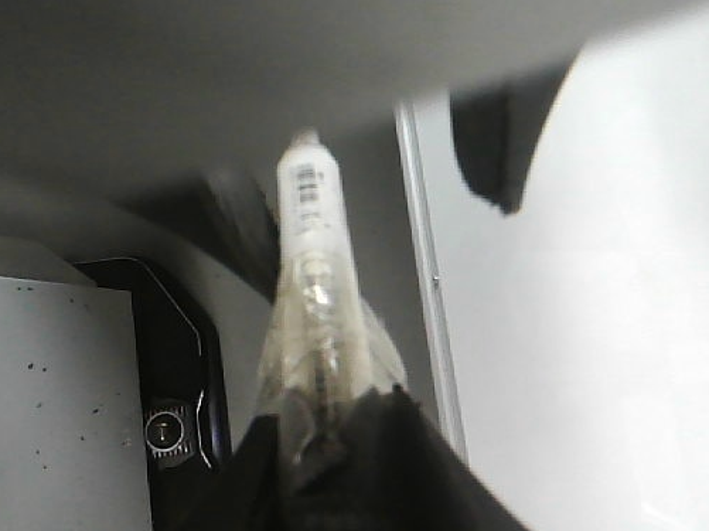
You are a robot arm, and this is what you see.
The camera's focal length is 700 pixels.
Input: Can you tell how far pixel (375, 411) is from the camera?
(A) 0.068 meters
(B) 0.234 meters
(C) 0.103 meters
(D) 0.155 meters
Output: C
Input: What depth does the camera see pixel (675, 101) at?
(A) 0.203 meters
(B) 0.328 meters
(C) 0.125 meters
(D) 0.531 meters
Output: B
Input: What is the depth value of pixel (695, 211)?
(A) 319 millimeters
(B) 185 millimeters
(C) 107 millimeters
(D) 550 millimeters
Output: A
